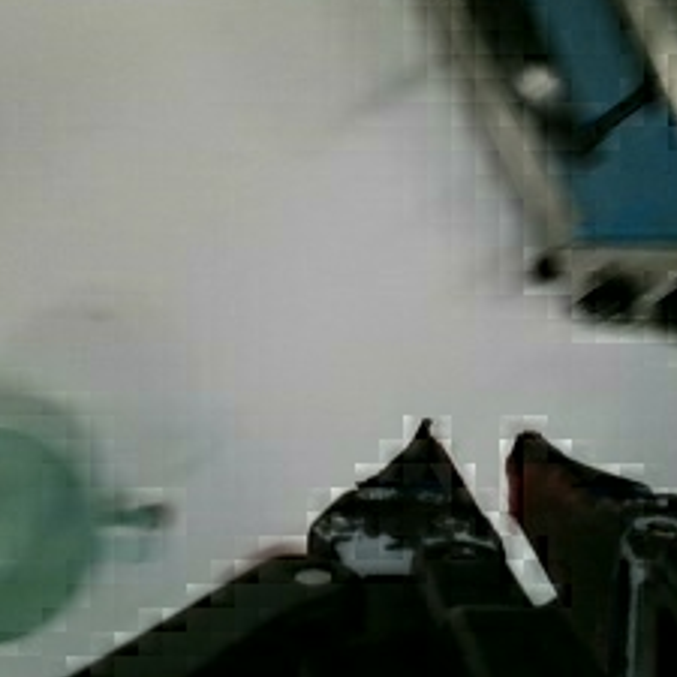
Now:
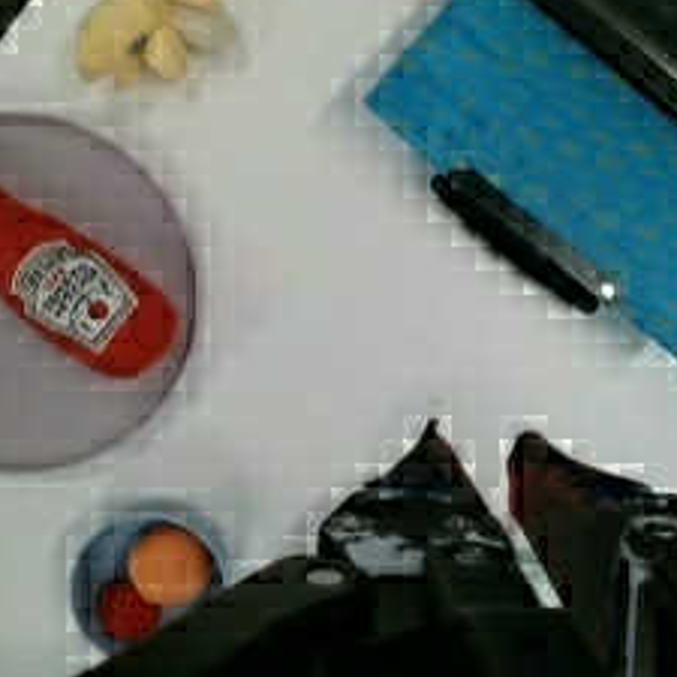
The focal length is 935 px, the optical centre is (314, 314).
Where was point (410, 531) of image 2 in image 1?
on the gripper
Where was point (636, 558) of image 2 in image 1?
on the gripper
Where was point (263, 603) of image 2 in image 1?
on the gripper
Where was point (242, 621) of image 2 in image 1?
on the gripper
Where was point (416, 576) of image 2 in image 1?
on the gripper
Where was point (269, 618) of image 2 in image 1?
on the gripper
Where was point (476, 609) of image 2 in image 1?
on the gripper
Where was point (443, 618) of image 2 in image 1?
on the gripper
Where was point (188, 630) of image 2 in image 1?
on the gripper
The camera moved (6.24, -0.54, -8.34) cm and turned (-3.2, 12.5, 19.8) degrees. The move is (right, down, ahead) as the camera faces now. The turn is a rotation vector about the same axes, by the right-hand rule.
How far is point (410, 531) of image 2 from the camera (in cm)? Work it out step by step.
Match in image 1: it moves with the camera, so can't triangulate
Depth ≈ 12.5 cm
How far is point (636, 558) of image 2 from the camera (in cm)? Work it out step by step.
Match in image 1: it moves with the camera, so can't triangulate
Depth ≈ 12.4 cm
